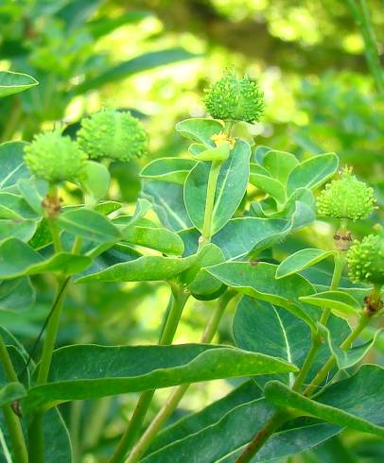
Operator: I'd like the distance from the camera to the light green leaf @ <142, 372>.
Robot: 152 millimetres
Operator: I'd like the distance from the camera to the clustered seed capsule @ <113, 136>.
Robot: 143 millimetres
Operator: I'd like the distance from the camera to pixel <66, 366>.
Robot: 157 millimetres
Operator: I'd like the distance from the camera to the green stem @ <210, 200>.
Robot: 159 millimetres
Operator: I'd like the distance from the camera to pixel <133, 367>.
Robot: 154 millimetres
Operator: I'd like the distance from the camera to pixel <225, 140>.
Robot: 163 millimetres
